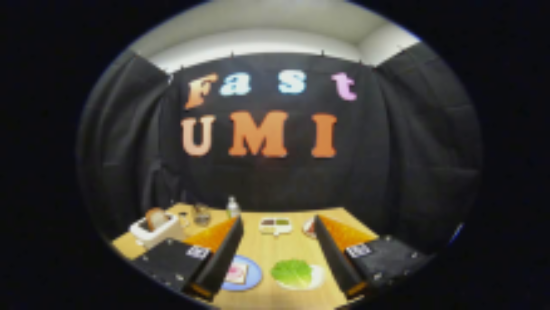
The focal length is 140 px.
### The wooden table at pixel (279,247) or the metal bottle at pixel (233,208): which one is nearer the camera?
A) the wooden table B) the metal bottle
A

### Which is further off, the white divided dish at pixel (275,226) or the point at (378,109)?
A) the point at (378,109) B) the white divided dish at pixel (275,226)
A

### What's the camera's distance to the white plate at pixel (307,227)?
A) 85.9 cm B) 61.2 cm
B

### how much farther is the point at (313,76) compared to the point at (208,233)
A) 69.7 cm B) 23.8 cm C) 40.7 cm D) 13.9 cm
A

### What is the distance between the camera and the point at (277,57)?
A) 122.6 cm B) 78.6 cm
B

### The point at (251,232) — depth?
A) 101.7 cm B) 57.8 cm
B

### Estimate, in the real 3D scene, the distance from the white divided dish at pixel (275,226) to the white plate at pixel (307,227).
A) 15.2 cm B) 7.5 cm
A

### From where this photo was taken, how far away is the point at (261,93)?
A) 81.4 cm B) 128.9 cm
A

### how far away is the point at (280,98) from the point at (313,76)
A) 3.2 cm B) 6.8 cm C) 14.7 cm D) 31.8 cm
D

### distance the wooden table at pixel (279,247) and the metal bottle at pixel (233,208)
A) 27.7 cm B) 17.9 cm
A

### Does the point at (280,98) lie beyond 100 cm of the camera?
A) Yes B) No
B

